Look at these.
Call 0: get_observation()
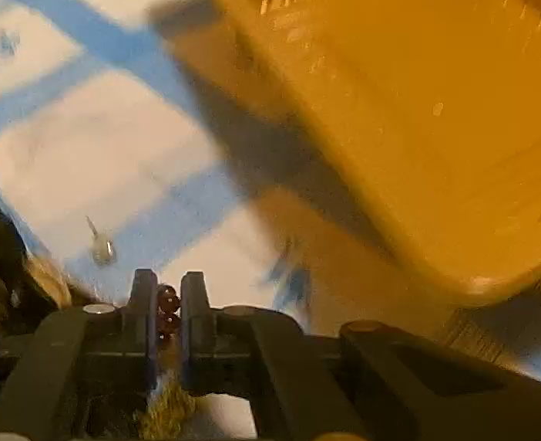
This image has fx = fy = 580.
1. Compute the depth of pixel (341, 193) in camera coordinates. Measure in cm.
Approx. 22.6 centimeters
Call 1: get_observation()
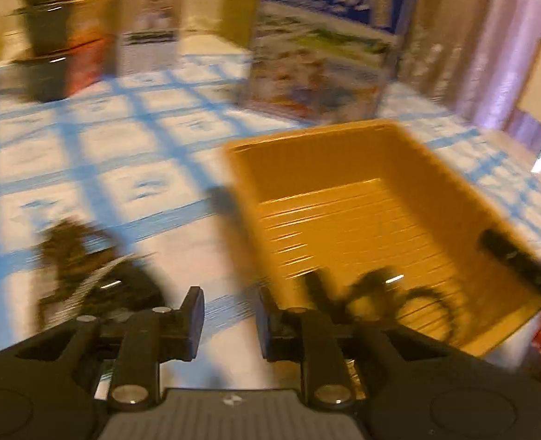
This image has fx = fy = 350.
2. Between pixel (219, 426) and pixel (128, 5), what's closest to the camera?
Pixel (219, 426)
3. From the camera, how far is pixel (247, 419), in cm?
Approx. 5.4 centimeters
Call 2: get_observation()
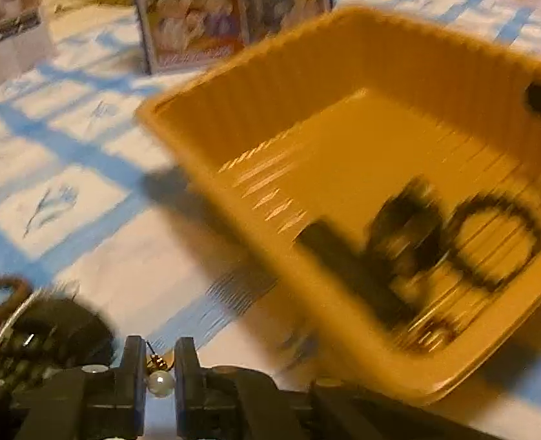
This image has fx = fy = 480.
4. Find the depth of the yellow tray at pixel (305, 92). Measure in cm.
Approx. 36.6 centimeters
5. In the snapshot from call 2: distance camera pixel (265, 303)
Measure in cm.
Approx. 24.1 centimeters
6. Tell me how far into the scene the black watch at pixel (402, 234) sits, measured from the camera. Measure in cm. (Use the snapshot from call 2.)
Approx. 23.9 centimeters
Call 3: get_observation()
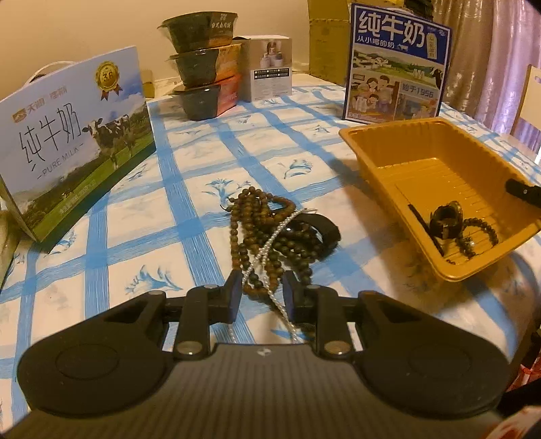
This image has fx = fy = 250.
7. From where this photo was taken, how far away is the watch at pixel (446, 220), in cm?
Approx. 22.9 centimeters
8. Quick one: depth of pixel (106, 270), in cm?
Approx. 22.2 centimeters
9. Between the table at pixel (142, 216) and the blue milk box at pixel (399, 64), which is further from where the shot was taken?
The blue milk box
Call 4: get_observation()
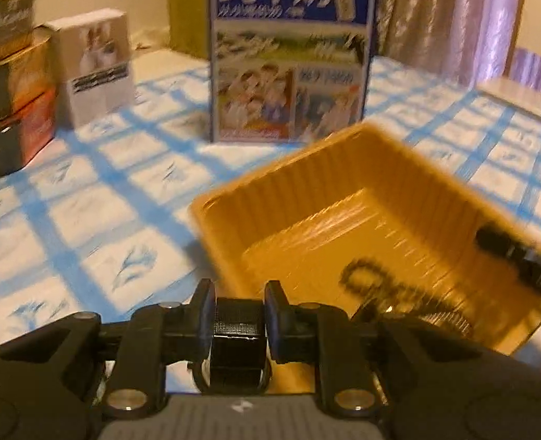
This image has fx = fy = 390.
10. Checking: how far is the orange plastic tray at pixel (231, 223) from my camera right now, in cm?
Approx. 37.0 centimeters
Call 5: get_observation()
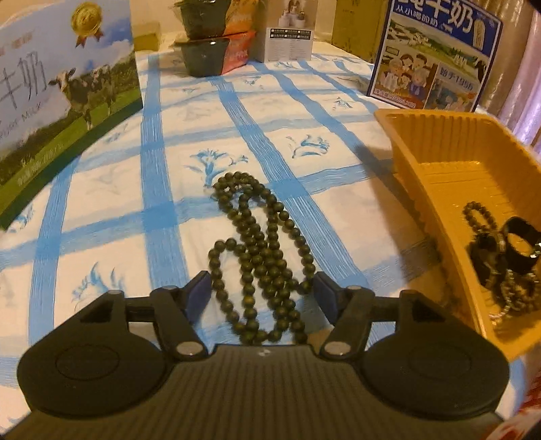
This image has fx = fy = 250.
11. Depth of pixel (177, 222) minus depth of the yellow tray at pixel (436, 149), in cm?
Approx. -6.3 centimeters
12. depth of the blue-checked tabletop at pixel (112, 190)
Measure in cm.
Approx. 21.3 centimeters
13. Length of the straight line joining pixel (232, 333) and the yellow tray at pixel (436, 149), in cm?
Approx. 30.7 centimeters
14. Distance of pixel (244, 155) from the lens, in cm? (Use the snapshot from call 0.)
Approx. 23.9 centimeters
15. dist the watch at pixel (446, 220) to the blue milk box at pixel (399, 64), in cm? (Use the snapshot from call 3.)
Approx. 37.4 centimeters
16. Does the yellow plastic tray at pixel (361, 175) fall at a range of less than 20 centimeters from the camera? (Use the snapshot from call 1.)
No
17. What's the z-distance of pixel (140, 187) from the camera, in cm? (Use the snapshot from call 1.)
Approx. 33.7 centimeters
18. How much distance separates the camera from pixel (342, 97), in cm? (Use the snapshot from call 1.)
Approx. 51.7 centimeters
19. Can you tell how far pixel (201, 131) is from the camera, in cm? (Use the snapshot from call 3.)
Approx. 47.3 centimeters
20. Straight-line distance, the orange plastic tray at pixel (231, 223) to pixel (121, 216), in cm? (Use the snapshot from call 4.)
Approx. 13.9 centimeters
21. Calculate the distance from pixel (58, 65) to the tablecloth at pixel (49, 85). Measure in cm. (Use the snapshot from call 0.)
Approx. 1.7 centimeters
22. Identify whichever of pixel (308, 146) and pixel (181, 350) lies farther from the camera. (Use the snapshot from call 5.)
Pixel (308, 146)
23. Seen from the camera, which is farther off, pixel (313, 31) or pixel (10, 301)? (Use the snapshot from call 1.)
Pixel (313, 31)
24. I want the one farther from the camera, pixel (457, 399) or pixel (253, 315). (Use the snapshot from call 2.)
Pixel (253, 315)
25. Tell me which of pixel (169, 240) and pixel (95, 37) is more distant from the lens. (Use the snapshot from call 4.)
Pixel (95, 37)
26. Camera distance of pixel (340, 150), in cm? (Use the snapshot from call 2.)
Approx. 33.8 centimeters
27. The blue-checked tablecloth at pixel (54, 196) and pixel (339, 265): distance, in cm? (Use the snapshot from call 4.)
Approx. 35.2 centimeters
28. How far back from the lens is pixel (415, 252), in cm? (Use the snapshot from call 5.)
Approx. 18.5 centimeters
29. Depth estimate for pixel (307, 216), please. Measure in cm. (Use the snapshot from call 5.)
Approx. 20.7 centimeters
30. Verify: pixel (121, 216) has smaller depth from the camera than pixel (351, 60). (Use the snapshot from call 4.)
Yes
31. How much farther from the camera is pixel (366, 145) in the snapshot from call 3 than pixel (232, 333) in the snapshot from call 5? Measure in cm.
20.3 centimeters
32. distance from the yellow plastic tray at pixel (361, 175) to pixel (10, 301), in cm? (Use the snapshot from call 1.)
Approx. 37.3 centimeters
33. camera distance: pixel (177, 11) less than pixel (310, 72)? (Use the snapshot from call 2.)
No
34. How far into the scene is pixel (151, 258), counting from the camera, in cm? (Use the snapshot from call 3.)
Approx. 23.6 centimeters
